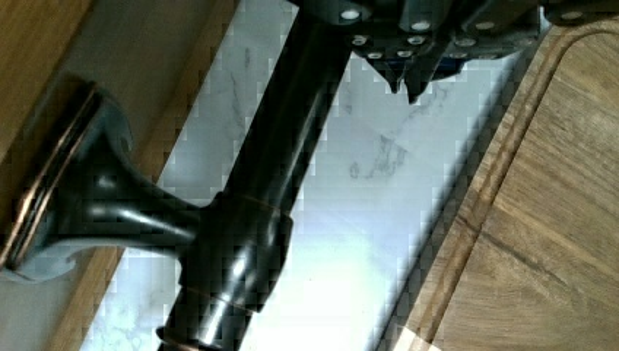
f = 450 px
Locate the marble counter and estimate the distance from the camera (inches). 351,220, 8 in
Of the spot at 451,269 and the spot at 532,73, which sits deeper in the scene? Answer in a sentence. The spot at 532,73, it's more distant.
